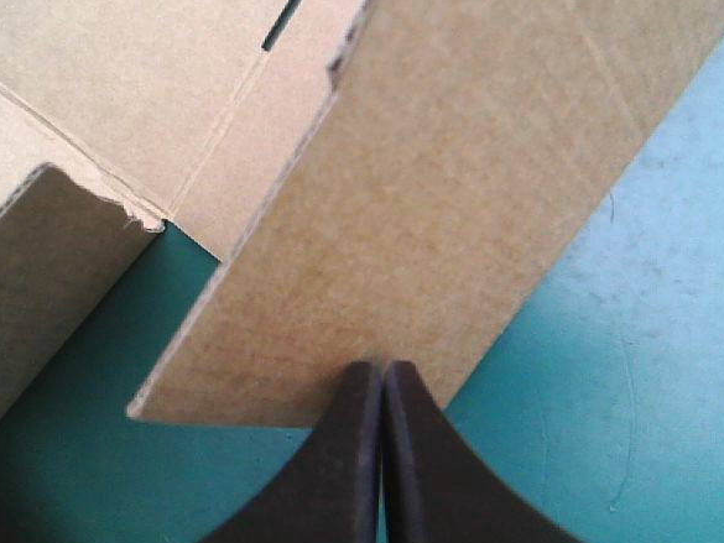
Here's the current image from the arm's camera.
**am i right that pixel (229,234) is further from camera than pixel (515,293)
Format: JSON**
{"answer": true}

**depth check: pixel (358,346) vs pixel (77,172), which is farther
Format: JSON**
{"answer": "pixel (77,172)"}

**How far apart, point to point, are pixel (77,172) and pixel (515,293)? Report lengths in mm. A rough figure will do. Format: JSON**
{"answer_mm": 140}

